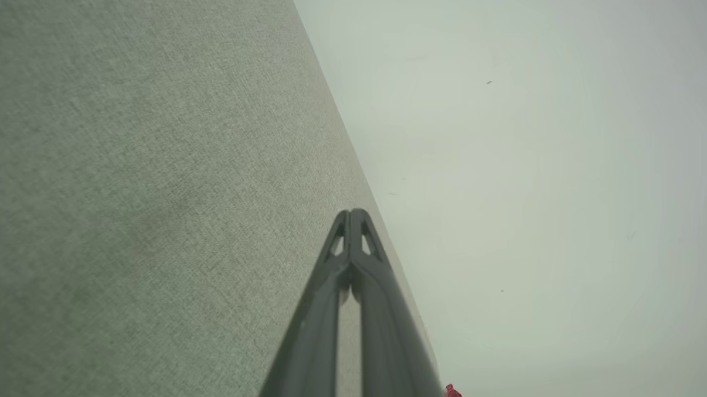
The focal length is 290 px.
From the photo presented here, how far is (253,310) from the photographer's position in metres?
0.187

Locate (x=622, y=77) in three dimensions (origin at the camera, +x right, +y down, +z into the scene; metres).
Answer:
(0.483, -0.218, 0.506)

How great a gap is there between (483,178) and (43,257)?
66.1cm

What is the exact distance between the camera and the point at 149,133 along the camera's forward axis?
0.491ft

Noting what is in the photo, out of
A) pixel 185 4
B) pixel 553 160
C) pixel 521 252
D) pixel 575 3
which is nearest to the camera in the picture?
pixel 185 4

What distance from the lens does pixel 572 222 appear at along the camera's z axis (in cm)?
65.1

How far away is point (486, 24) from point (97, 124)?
56.6 centimetres

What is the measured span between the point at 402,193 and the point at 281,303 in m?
0.484

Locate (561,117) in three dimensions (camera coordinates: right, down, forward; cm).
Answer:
(39.8, -15.6, 55.0)

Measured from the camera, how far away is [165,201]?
149mm

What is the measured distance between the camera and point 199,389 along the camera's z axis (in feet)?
0.466

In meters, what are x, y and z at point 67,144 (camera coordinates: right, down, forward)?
(-0.122, -0.023, 0.114)

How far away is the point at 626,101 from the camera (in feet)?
1.719

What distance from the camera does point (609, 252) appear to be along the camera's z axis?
0.679 m

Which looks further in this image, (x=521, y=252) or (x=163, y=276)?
(x=521, y=252)

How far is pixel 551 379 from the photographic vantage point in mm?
819

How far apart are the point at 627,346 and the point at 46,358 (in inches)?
45.95

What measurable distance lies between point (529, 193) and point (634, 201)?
0.761 feet

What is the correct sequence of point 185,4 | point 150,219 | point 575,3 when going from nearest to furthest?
point 150,219
point 185,4
point 575,3

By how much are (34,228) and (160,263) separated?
0.052m

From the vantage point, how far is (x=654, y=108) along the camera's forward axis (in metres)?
0.501

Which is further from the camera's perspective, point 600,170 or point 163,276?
point 600,170
